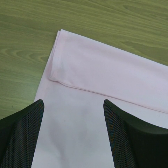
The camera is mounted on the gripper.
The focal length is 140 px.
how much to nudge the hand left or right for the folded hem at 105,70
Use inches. Estimate: 2.6 inches to the right.
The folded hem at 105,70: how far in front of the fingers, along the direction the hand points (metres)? That'd be 0.135 metres.
